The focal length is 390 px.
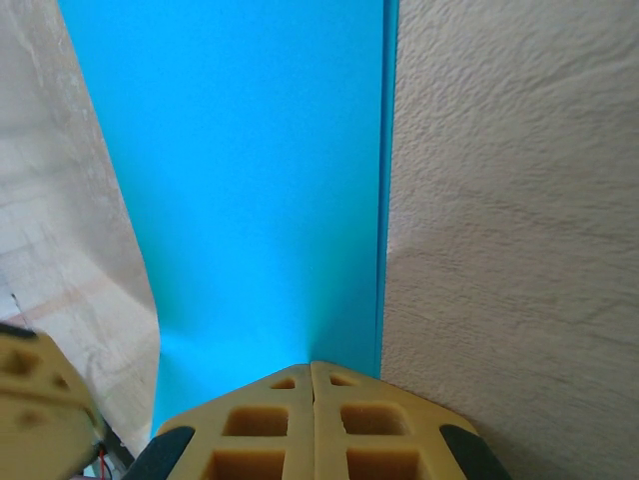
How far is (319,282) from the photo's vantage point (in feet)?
0.26

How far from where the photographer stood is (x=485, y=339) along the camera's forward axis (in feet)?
0.19

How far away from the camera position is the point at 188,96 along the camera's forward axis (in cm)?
8.3

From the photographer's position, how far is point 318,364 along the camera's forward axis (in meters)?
0.09

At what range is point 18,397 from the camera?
0.11 metres

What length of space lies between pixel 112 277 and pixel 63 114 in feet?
0.25

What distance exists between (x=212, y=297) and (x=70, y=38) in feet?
0.28

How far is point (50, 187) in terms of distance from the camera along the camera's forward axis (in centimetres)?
19.4

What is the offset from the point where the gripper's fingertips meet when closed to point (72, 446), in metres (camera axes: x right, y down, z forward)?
(-0.072, 0.027, 0.020)

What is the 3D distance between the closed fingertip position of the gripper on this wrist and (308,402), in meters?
0.02

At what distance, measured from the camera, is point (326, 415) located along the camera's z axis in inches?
2.63

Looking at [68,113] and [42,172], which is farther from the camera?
[42,172]

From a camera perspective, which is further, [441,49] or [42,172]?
[42,172]

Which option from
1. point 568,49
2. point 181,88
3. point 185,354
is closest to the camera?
point 568,49

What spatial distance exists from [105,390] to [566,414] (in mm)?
389

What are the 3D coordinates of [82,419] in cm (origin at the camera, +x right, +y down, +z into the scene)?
(-7.0, 5.4, 11.7)

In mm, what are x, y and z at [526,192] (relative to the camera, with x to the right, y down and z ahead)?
(24, -5, 46)

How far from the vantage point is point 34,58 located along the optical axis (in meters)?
0.14

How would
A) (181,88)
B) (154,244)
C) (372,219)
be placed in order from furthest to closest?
(154,244)
(181,88)
(372,219)

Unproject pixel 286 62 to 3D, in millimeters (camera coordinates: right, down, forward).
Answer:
(-5, -27, 61)

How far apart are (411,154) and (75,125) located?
0.427 ft

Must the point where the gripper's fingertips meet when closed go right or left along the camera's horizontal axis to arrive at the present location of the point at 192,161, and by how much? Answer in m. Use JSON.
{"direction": "left", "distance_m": 0.030}

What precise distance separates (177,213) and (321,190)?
0.06 meters

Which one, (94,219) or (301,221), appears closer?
(301,221)

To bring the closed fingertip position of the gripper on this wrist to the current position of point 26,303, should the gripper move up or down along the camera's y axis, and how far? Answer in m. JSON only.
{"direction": "down", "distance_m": 0.057}

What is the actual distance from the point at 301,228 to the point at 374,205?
0.02 metres

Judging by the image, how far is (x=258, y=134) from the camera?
0.240 ft
